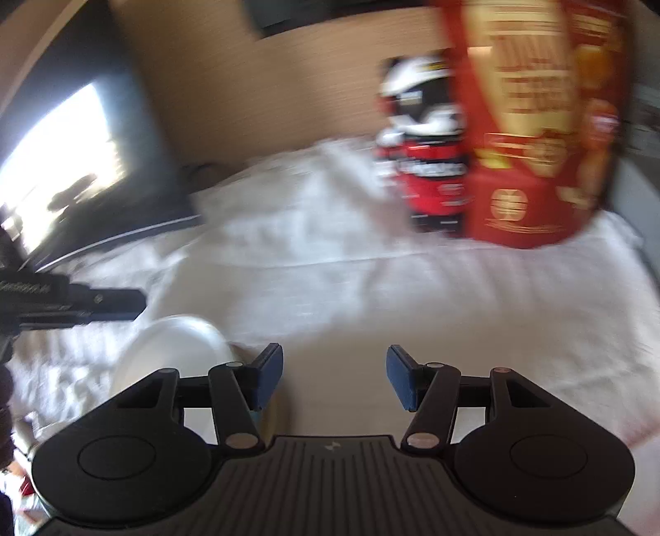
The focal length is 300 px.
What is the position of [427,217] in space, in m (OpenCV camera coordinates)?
(0.133, -0.085, 0.411)

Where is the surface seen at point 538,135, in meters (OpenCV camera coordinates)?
(0.209, -0.143, 0.235)

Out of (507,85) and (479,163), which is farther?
(479,163)

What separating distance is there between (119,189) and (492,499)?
1.851 feet

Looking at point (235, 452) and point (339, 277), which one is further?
point (339, 277)

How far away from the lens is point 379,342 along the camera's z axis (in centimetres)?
33.4

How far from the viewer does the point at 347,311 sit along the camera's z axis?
0.372 meters

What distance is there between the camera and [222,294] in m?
0.432

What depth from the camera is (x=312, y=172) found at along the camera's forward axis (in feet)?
1.471

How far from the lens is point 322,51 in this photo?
342 millimetres

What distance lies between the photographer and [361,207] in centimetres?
43.9

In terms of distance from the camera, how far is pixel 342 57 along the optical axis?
0.346 meters

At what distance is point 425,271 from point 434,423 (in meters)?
0.333

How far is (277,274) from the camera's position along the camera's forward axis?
437 millimetres

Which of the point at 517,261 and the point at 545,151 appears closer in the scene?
the point at 545,151

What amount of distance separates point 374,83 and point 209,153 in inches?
12.44

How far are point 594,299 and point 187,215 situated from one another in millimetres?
580
